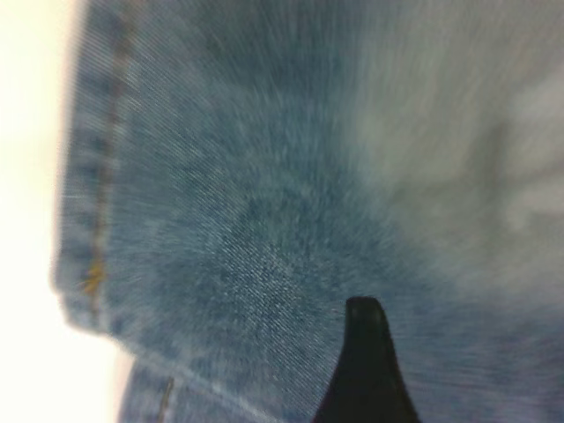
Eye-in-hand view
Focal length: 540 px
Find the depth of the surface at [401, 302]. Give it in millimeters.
190 mm, roughly.
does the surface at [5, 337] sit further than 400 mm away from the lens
No
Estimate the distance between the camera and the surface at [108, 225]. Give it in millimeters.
Depth: 194 mm.
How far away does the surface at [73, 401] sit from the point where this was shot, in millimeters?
204 mm from the camera.
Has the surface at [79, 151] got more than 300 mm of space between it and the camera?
No
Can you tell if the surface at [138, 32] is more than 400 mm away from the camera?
No
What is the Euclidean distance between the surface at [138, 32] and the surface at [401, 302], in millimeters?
My estimate is 128 mm.
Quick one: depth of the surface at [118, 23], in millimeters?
179 mm or so.
